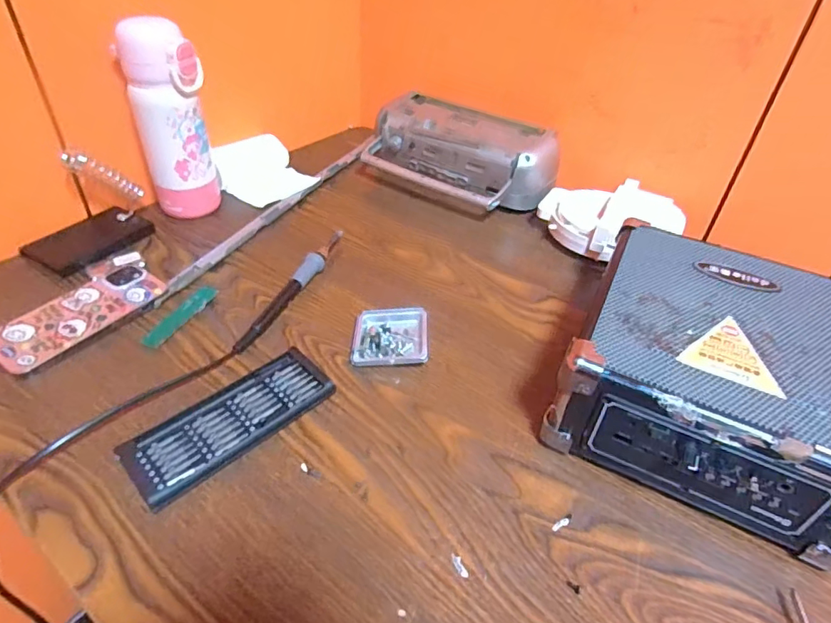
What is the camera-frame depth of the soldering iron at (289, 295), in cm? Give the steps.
Opposite edges: (339, 231), (238, 353)
Physical span across the view ≈ 16.8 cm
Span in pixels = √((339 − 238)² + (353 − 231)²) = 158 px
Focal length ≈ 510 px
Distance = focal length × physical span ÷ span in pixels = 510 × 16.8 ÷ 158 = 54.2 cm
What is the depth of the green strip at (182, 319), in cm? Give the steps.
Opposite edges: (144, 346), (214, 288)
Physical span across the view ≈ 8.9 cm
Span in pixels = √((214 − 144)² + (346 − 288)²) = 91 px
Distance = focal length × physical span ÷ span in pixels = 510 × 8.9 ÷ 91 = 49.9 cm
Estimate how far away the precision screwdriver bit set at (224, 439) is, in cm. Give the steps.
Opposite edges: (131, 482), (314, 363)
Physical span across the view ≈ 17.4 cm
Span in pixels = √((314 − 131)² + (482 − 363)²) = 218 px
Distance = focal length × physical span ÷ span in pixels = 510 × 17.4 ÷ 218 = 40.7 cm
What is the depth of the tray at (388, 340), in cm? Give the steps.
Opposite edges: (352, 337), (427, 336)
Physical span across the view ≈ 7.3 cm
Span in pixels = √((427 − 352)² + (337 − 336)²) = 75 px
Distance = focal length × physical span ÷ span in pixels = 510 × 7.3 ÷ 75 = 49.6 cm
